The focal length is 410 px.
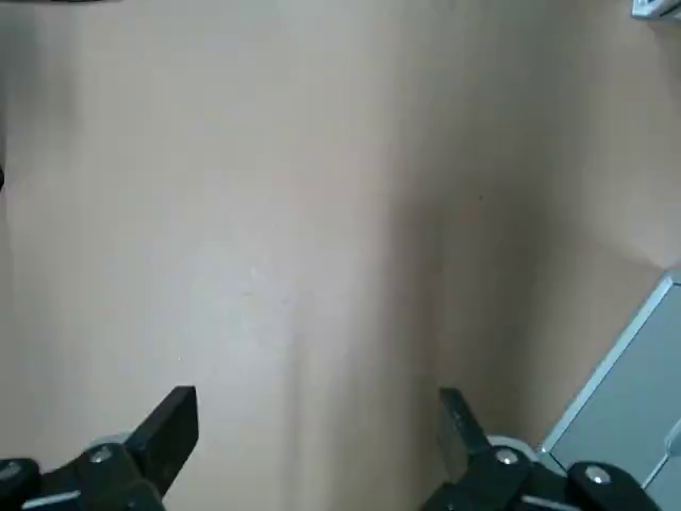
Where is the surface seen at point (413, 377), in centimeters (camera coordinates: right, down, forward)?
(10.9, 17.8, 63.2)

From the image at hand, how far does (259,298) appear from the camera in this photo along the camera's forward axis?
0.615 meters

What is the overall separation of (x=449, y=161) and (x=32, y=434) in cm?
75.5

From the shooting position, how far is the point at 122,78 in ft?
1.903

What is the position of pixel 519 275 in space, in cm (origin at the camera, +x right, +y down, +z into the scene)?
(26.7, 2.1, 62.0)

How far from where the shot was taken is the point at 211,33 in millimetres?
577

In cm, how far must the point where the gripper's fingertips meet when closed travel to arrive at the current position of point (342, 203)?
46.8

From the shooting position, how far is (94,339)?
616 millimetres

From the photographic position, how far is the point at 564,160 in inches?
23.80

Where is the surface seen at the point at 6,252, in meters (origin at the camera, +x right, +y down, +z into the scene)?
(-0.492, -0.013, 0.600)

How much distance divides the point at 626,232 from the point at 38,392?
3.025 ft

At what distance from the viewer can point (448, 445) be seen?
129 mm

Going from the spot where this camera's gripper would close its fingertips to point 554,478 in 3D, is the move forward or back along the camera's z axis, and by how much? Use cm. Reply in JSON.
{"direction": "back", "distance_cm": 5.9}

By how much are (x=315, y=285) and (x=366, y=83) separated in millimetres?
301

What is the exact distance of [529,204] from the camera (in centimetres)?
61.0

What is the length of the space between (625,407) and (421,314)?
0.300m

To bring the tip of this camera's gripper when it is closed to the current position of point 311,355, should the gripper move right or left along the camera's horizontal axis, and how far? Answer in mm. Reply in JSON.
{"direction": "left", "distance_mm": 39}

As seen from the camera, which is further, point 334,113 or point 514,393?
point 514,393

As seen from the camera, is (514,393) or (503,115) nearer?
(503,115)

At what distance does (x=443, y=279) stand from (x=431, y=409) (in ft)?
0.667

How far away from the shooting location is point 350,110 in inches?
23.26

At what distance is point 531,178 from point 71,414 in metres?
0.780

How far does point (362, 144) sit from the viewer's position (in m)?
0.596

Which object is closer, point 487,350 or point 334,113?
point 334,113

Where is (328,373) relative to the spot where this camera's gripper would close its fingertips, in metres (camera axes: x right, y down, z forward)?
(-0.013, 0.119, 0.472)
